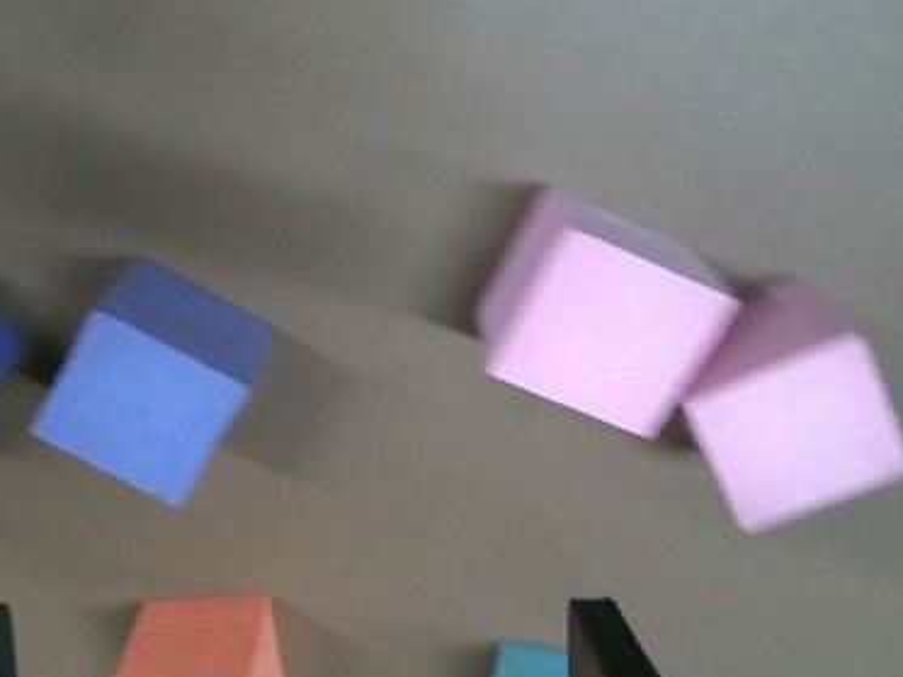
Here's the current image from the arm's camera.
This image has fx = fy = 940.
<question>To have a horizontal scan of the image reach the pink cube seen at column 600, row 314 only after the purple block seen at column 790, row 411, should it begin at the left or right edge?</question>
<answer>right</answer>
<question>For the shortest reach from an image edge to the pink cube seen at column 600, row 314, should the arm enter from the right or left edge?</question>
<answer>right</answer>
